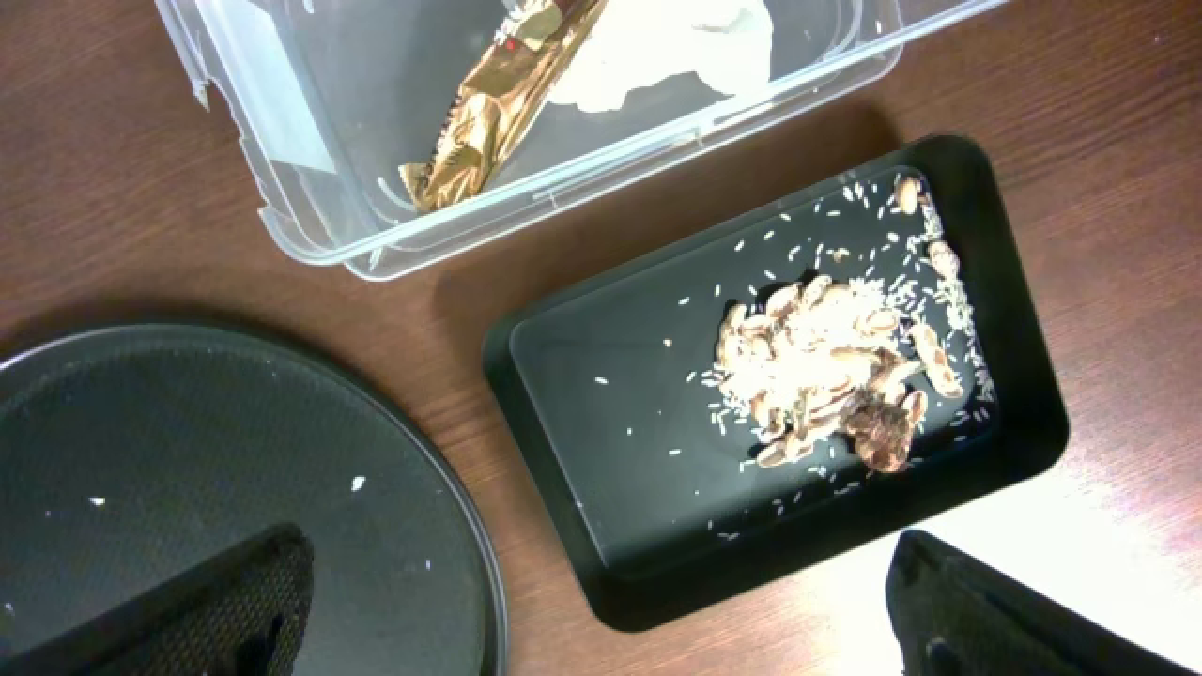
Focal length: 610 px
(1) How broad is the black rectangular tray at (686, 526) (meters)?
Solution: 0.188
(2) What would the black rectangular tray at (686, 526) measure tip to tip (meters)?
Solution: 0.275
(3) Checking: how far is the black rectangular tray at (686, 526) from my camera right now (meters)?
Solution: 0.357
(4) What is the depth value of the gold wrapper at (508, 85) (meters)?
Solution: 0.283
